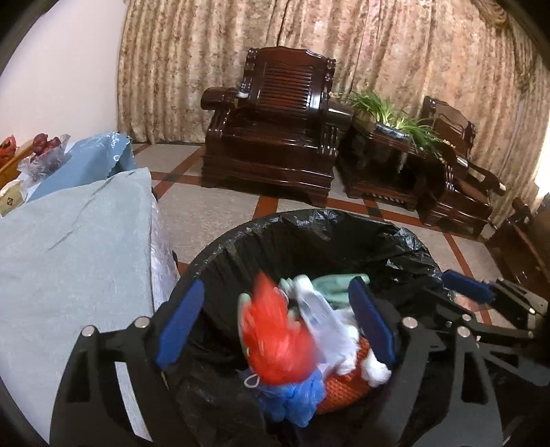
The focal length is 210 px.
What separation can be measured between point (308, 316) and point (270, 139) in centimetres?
104.7

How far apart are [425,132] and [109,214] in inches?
72.67

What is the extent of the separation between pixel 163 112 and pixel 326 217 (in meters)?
2.187

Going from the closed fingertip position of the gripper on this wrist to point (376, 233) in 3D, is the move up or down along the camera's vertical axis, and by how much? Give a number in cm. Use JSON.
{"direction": "up", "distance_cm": 2.4}

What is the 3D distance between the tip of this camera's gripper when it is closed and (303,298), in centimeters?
16.8

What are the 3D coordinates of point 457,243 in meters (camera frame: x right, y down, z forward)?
(1.424, 0.137, 1.218)

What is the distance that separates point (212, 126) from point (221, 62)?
38.01 inches

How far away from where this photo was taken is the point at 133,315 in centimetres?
15.8

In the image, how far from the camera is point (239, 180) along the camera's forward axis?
137.7 centimetres

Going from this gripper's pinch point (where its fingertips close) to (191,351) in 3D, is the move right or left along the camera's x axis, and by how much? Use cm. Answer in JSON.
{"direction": "left", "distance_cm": 7.3}

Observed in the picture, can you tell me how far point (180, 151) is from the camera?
1737 mm

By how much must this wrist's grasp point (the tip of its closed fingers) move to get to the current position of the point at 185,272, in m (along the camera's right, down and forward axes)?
(-0.097, 0.015, 0.076)

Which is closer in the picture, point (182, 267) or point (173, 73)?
point (182, 267)

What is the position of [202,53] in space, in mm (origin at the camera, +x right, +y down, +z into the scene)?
(-688, -1588, 1371)

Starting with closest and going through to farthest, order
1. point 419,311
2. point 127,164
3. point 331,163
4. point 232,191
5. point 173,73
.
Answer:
point 419,311 → point 127,164 → point 331,163 → point 232,191 → point 173,73

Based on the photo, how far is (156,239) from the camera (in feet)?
0.925

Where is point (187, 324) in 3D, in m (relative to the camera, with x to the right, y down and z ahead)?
(-0.042, 0.046, 0.085)

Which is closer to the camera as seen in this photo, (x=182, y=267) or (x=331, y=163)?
(x=182, y=267)

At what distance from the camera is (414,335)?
61mm

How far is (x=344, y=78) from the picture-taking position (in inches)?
55.47

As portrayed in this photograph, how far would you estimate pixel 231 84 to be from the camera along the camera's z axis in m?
1.562

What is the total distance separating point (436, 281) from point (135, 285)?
359 mm

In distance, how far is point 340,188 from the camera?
5.001 feet

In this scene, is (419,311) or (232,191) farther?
(232,191)

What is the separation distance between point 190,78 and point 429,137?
2.118m

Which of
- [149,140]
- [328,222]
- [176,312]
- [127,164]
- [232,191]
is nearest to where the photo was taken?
[176,312]

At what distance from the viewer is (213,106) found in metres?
1.017
